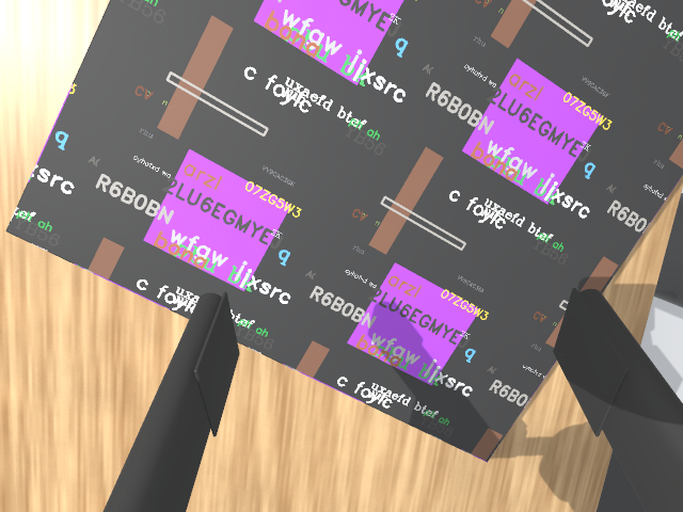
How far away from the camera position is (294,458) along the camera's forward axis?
0.977 ft

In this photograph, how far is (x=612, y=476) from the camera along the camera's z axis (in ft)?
3.510

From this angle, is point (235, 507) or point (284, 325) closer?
point (284, 325)

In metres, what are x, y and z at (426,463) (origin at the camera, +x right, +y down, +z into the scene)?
(0.057, 0.140, 0.308)

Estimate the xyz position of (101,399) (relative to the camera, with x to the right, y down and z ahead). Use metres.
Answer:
(-0.146, 0.087, 0.278)

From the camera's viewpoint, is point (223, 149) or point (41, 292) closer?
point (223, 149)

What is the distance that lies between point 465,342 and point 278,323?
3.65 inches

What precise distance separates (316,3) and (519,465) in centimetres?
30.8

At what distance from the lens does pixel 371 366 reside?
0.735ft

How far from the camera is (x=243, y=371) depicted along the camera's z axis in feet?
0.925

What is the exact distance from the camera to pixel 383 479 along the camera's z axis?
1.008 ft

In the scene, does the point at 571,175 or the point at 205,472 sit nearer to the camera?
the point at 571,175

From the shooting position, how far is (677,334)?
25.55 inches

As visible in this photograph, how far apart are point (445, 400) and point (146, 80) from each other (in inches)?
7.94

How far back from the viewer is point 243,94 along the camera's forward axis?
192 mm

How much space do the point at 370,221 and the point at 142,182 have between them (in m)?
0.101

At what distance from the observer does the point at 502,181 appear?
0.690 ft
